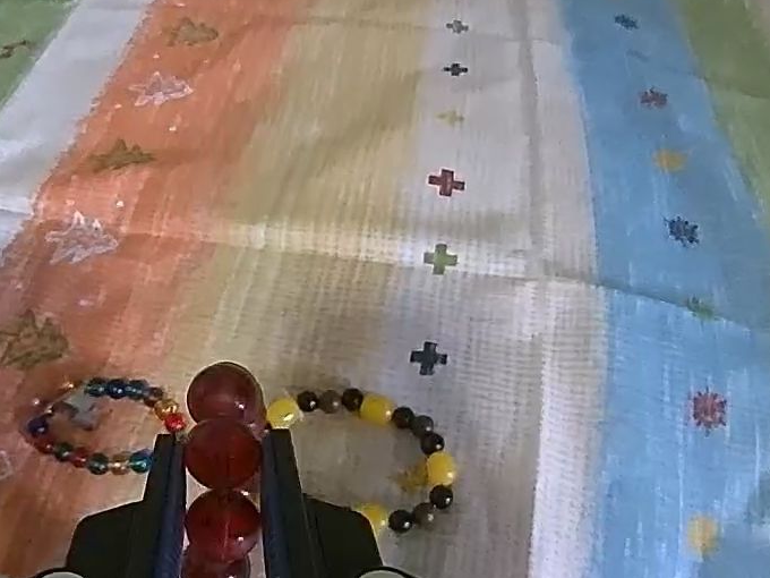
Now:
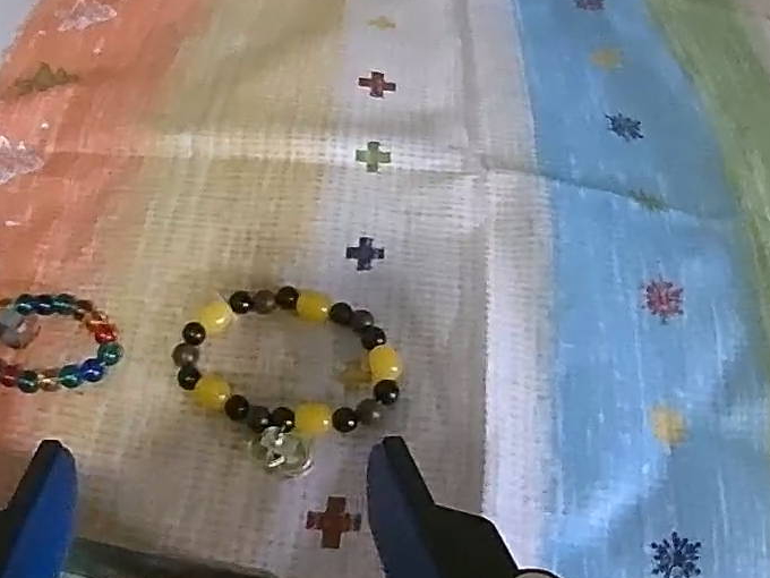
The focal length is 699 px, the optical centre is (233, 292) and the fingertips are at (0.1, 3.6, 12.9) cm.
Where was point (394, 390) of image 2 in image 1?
[448, 495]
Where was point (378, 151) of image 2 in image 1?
[445, 253]
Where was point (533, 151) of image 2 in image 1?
[594, 259]
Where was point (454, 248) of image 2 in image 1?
[513, 357]
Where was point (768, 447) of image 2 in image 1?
out of view
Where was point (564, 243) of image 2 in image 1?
[619, 357]
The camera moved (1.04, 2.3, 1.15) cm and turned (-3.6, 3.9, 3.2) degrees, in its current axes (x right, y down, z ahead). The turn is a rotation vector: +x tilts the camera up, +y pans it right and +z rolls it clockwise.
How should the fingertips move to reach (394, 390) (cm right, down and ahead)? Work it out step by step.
In image 1: (448, 495)
Lens distortion: too large to triangulate
Depth by eye: about 25.5 cm
Right of the camera: about 6.0 cm
Down from the camera: about 3.7 cm
Offset = (right, down, depth) - fingertips = (6.0, 3.7, 25.5) - (0.1, 3.6, 12.9) = (5.9, 0.1, 12.6) cm
Is that point where the fingertips would close? no
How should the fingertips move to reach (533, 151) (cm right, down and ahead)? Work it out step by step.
In image 1: (594, 259)
Lens distortion: too large to triangulate
Depth by eye: about 32.2 cm
Right of the camera: about 15.1 cm
Down from the camera: about -7.1 cm
Offset = (right, down, depth) - fingertips = (15.1, -7.1, 32.2) - (0.1, 3.6, 12.9) = (15.0, -10.7, 19.3) cm
Is that point where the fingertips would close? no
